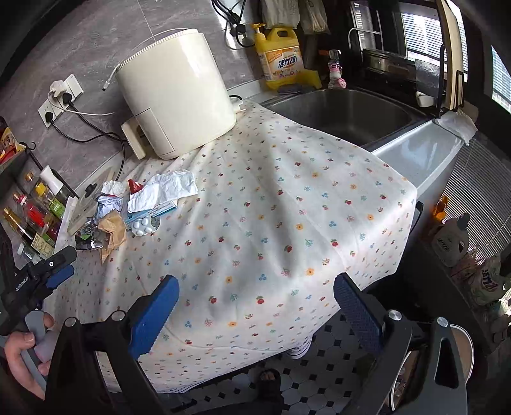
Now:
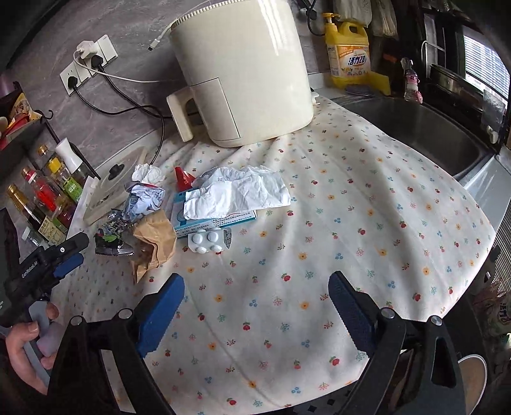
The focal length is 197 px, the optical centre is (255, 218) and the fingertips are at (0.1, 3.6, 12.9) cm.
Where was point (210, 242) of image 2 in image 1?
[143, 225]
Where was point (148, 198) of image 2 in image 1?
[110, 204]
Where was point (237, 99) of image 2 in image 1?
[167, 121]
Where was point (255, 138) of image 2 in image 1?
[186, 149]
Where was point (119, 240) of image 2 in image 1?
[91, 237]
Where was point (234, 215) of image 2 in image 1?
[160, 206]
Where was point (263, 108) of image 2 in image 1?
[187, 125]
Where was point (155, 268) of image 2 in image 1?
[113, 251]
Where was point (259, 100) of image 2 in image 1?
[184, 119]
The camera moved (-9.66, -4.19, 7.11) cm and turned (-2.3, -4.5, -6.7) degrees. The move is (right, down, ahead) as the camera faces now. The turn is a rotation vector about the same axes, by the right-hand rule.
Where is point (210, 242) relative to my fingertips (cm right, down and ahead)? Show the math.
Same point in image 1: (143, 225)
Lens distortion: too large to triangulate
Depth by eye ≈ 19.5 cm
Right of the camera = (x - centre x) · depth / focal length = (210 - 255) · 19.5 / 197 = -4.5 cm
Down from the camera = (y - centre y) · depth / focal length = (242 - 218) · 19.5 / 197 = 2.4 cm
From the fingertips = (right, down, depth) - fingertips = (-4.5, 2.4, 19.5) - (0.1, 3.6, 12.9) = (-4.6, -1.2, 6.6) cm
Between the fingers? no
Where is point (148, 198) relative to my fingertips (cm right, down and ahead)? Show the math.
Same point in image 1: (110, 204)
Lens distortion: too large to triangulate
Depth by eye ≈ 25.3 cm
Right of the camera ≈ -15.3 cm
Down from the camera ≈ -3.0 cm
From the fingertips = (right, down, depth) - fingertips = (-15.3, -3.0, 25.3) - (0.1, 3.6, 12.9) = (-15.4, -6.6, 12.4) cm
Between the fingers? no
